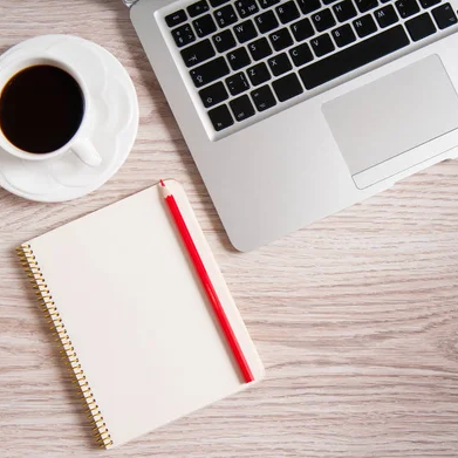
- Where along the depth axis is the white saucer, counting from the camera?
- 0.754 meters
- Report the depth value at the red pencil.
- 0.760 meters
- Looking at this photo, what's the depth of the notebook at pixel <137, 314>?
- 0.767 meters
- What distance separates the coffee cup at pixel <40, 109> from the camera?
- 0.731 meters
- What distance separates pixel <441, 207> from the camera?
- 0.788 meters
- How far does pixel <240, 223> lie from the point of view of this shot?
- 0.759 meters
